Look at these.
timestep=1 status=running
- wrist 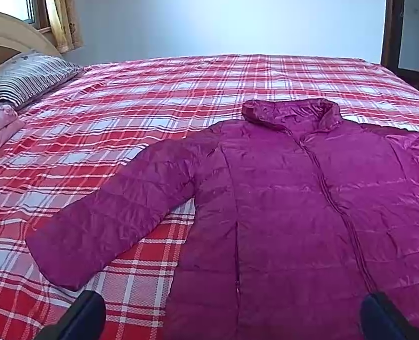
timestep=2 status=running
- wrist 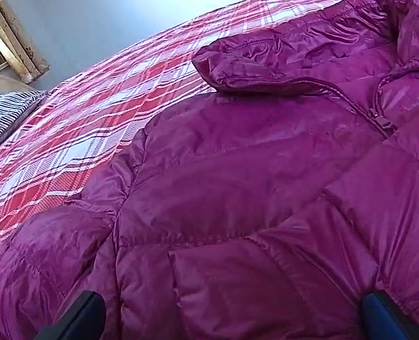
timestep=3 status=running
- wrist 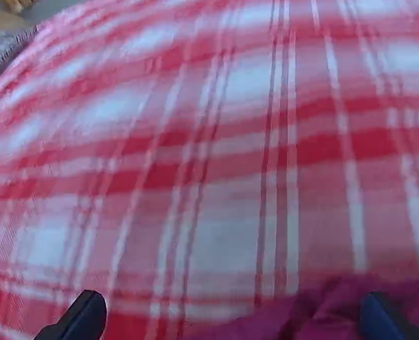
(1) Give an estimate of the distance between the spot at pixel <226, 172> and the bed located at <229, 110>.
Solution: 6.8 centimetres.
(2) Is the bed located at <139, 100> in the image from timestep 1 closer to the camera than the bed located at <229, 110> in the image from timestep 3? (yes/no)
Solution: No.
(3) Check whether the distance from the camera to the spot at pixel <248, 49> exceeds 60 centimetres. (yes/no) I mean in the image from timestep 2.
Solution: No.
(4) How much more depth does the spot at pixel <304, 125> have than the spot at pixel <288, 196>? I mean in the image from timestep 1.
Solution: 24.6 centimetres.
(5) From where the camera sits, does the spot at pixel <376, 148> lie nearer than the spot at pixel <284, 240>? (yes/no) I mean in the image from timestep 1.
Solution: No.
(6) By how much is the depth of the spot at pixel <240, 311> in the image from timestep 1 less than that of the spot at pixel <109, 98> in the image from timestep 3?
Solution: 5.4 centimetres.
